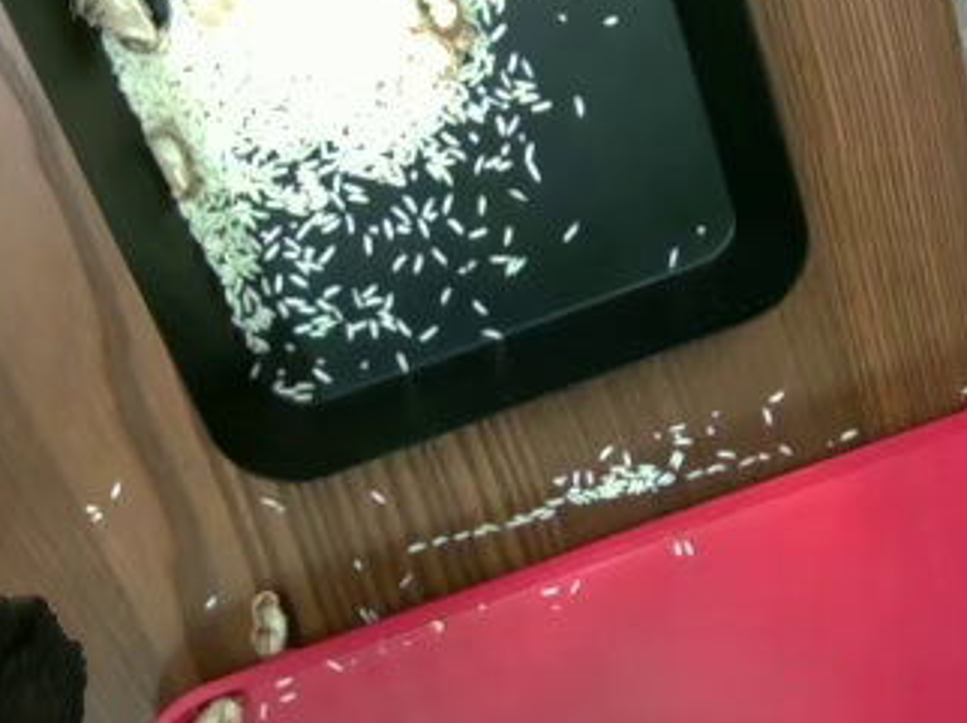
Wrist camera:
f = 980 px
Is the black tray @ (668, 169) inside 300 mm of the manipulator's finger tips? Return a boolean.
True
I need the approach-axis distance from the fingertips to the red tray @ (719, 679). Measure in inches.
7.9 in.
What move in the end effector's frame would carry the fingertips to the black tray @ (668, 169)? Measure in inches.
Right by 1.6 in, down by 1.1 in, forward by 9.3 in.
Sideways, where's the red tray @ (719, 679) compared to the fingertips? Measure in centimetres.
Right by 6.7 cm.
